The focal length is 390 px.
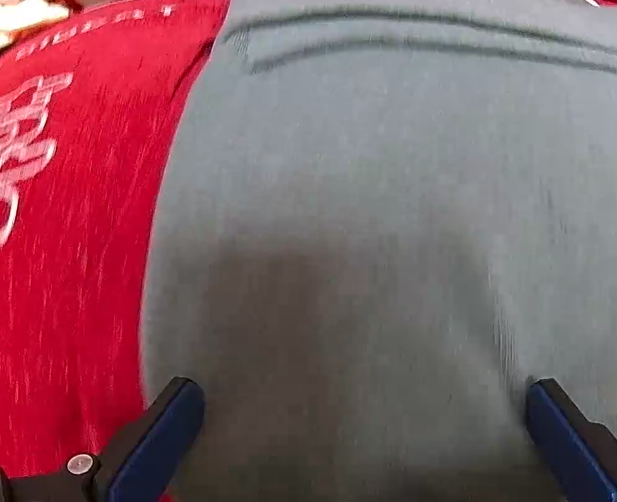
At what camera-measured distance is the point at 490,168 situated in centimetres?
13.6

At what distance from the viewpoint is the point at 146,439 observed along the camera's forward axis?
0.08 m

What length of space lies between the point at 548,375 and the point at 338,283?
0.248 ft

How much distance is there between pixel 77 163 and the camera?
17.7 cm

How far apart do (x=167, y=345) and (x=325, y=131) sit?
0.332 ft

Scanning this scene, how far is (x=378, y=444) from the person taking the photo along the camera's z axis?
10.0 centimetres

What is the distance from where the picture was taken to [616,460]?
0.181 ft

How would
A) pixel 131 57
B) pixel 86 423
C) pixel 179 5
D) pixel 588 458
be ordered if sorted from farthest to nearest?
pixel 179 5
pixel 131 57
pixel 86 423
pixel 588 458

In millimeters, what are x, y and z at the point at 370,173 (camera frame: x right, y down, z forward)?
(23, -29, 140)

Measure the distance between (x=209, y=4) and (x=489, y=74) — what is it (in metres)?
0.32

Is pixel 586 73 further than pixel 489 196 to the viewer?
Yes

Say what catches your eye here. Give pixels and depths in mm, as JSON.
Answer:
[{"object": "red cushion", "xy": [44, 219], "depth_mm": 156}, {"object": "grey garment", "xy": [452, 219], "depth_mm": 128}]

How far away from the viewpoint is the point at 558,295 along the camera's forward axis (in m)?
0.11

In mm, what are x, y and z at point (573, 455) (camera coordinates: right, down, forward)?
(63, 50, 67)

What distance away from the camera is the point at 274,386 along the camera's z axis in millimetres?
111

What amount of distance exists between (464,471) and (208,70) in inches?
8.36

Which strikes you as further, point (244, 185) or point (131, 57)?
point (131, 57)

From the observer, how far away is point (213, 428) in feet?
0.35
